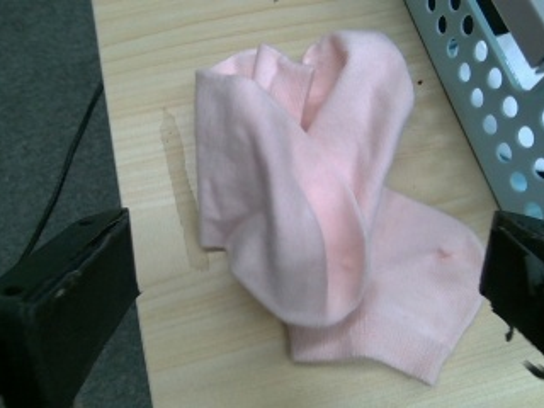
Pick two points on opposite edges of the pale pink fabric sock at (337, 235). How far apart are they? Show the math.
Real size ≈ 17.0 cm
Edge pixels: (259, 48), (391, 364)
Apparent size = √((391 − 259)² + (364 − 48)²) = 342 px
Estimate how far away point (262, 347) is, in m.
0.167
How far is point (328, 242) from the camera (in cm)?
16.1
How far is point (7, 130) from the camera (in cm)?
88.7
